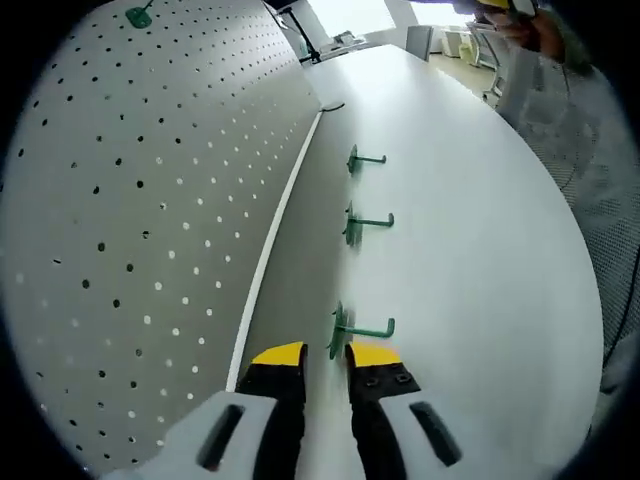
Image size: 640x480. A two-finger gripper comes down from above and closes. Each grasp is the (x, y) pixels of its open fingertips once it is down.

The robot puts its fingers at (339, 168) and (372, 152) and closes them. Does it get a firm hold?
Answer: Yes

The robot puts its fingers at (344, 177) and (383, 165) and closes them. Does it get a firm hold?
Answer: No

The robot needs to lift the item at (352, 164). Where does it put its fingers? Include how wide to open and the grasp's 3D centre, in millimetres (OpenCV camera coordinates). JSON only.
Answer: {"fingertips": [[341, 165], [377, 153]], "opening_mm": 50, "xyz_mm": [46, -109, 255]}

